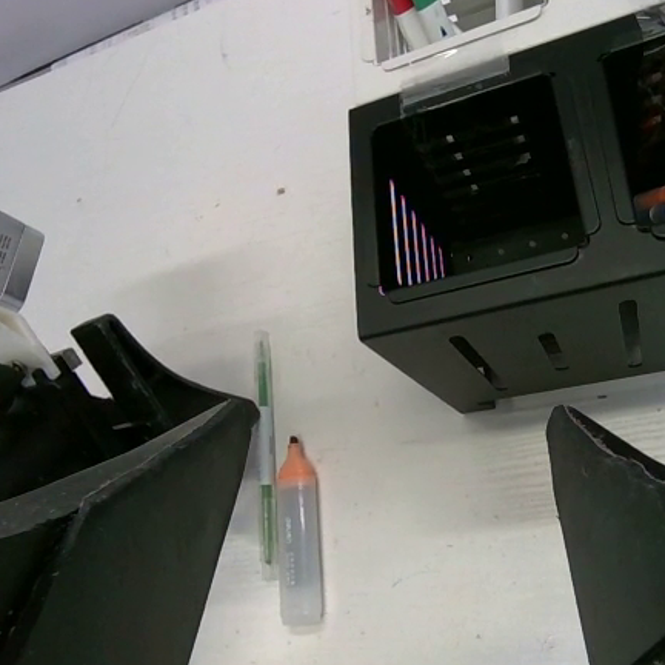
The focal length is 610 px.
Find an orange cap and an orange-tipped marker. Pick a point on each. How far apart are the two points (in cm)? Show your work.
Orange cap: pixel (296, 473), depth ≈ 34.8 cm
Orange-tipped marker: pixel (300, 559), depth ≈ 32.9 cm
Gap across the image ≈ 4.4 cm
Depth gap = 34.8 - 32.9 = 1.9 cm
Straight-line distance = √(gap across the image² + depth gap²) = √(4.4² + 1.9²) = 4.8 cm
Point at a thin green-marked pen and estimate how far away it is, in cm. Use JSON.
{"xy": [265, 424], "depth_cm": 37.6}
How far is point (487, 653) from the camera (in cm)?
29.4
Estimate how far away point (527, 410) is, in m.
0.32
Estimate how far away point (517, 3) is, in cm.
27.7
